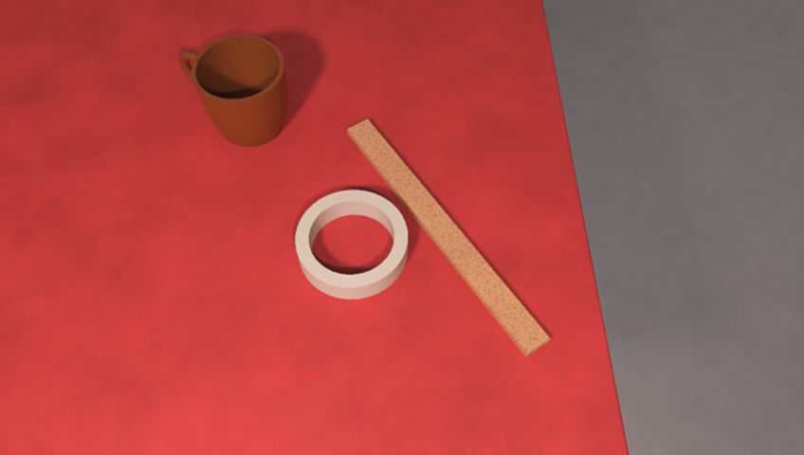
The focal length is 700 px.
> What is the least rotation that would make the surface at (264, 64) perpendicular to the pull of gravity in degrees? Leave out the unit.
86
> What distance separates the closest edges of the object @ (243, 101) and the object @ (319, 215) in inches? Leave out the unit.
4
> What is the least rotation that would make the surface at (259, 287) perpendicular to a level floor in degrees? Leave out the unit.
90
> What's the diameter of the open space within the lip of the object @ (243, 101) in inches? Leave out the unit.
3
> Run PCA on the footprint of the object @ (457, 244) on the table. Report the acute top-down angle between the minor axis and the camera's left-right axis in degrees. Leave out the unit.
34
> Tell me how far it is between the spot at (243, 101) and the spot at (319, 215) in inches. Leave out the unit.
5
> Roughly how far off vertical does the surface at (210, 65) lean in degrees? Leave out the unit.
2
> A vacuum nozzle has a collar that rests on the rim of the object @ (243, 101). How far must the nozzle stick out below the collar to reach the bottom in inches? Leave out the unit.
3
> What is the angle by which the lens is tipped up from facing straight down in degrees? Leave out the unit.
31
